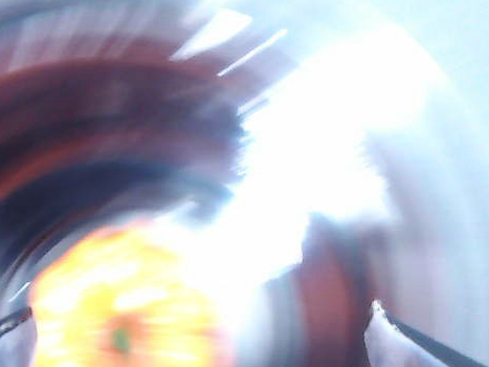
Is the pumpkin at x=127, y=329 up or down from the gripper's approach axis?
down
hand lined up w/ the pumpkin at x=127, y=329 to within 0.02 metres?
no
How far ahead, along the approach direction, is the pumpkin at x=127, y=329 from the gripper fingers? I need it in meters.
approximately 0.029 metres
